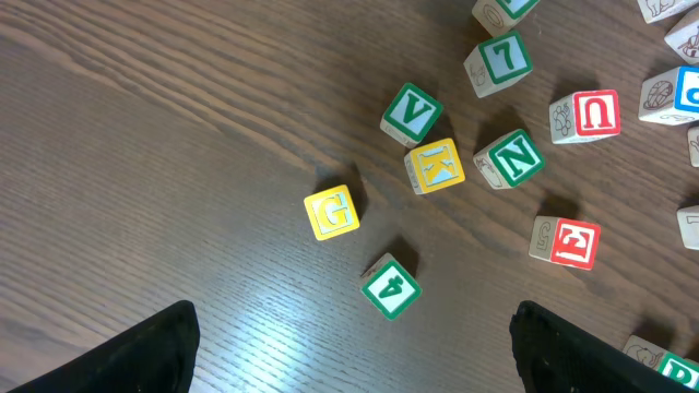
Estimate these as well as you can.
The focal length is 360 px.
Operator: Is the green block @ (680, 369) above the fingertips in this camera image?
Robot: no
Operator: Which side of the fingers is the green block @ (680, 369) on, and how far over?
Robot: right: 8.5 in
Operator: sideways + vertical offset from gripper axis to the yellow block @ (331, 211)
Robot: left: 0.5 in, then down: 1.5 in
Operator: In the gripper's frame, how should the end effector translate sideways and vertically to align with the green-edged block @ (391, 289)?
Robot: right: 1.0 in, then down: 3.3 in
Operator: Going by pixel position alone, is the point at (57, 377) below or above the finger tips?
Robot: below
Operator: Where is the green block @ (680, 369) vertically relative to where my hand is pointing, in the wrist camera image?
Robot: down: 5.2 in
